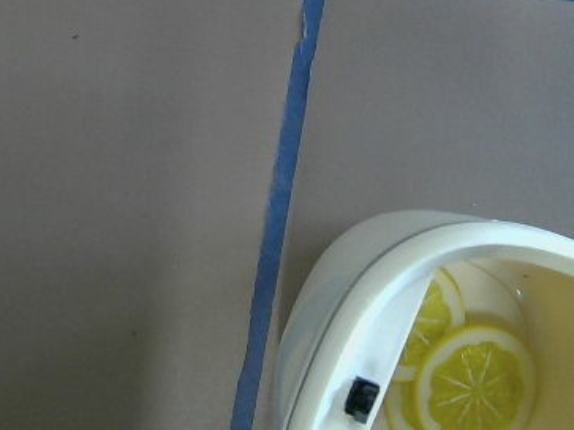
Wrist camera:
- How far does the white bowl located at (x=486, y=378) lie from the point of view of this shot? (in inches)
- Approximately 14.1 in
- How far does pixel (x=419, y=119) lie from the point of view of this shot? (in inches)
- Approximately 13.9 in
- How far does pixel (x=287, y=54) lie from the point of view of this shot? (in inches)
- Approximately 13.6 in
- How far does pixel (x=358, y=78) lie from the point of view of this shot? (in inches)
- Approximately 13.7 in
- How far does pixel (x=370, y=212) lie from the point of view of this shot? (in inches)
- Approximately 14.0 in
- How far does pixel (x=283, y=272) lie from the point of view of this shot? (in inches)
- Approximately 14.0 in
